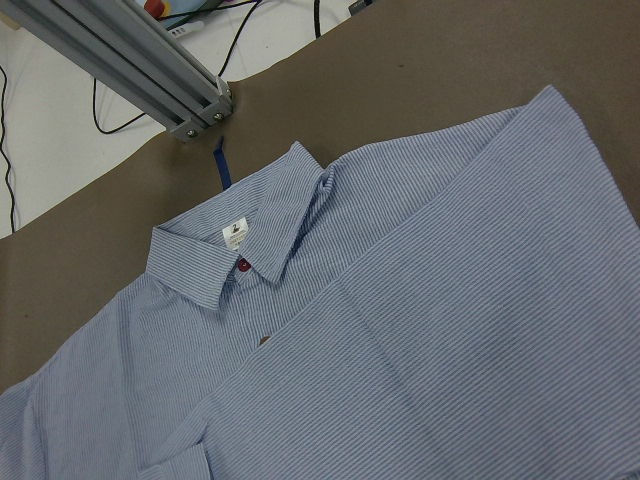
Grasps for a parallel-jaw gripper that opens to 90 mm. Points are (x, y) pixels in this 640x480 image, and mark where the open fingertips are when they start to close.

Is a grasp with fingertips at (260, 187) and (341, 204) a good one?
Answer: Yes

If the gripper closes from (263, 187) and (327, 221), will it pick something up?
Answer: Yes

